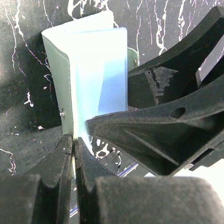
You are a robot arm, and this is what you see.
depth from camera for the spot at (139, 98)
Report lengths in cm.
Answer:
That's 20.4 centimetres.
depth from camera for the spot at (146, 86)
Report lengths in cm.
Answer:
That's 19.4 centimetres.
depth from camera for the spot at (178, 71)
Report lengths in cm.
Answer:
That's 18.1 centimetres.
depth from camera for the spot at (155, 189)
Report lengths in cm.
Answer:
That's 3.4 centimetres.
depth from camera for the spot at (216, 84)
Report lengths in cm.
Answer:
That's 12.1 centimetres.
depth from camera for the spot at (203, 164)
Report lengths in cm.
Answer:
That's 16.4 centimetres.
